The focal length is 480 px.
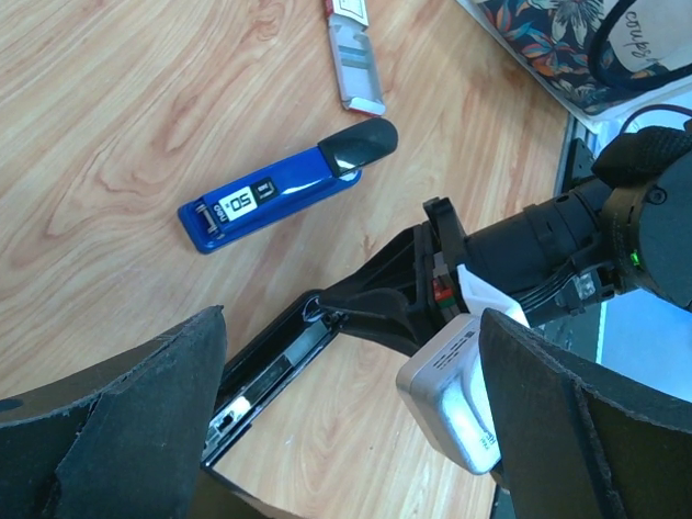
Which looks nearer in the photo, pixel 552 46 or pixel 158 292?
pixel 158 292

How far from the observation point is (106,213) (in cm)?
26.2

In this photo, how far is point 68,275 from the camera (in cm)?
24.4

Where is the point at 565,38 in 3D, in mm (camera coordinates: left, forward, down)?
(-238, 507, -239)

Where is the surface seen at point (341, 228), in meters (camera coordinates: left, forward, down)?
(0.003, 0.359, -0.023)

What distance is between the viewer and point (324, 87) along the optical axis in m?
0.384

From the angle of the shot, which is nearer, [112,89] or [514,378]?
[514,378]

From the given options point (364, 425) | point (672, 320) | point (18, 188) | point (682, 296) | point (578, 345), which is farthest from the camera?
point (672, 320)

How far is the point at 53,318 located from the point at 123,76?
148 millimetres

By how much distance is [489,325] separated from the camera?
0.452 ft

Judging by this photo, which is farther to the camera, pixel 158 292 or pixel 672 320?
pixel 672 320

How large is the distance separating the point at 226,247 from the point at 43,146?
0.110 meters

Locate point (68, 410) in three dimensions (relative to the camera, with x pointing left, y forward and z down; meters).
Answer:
(0.042, 0.071, 0.023)

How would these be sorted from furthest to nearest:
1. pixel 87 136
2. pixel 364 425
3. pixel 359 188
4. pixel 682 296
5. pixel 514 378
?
pixel 359 188
pixel 364 425
pixel 87 136
pixel 682 296
pixel 514 378

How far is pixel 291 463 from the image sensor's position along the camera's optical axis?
0.951 ft

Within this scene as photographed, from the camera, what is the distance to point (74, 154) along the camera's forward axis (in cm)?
25.9

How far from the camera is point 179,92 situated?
0.305 m

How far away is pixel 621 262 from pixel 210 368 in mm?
158

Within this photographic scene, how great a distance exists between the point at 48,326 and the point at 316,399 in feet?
0.524

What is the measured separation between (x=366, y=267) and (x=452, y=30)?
354 millimetres

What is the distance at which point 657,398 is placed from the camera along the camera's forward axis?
8.2 centimetres

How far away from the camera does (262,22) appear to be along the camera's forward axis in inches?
14.19

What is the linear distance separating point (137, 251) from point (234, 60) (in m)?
0.158
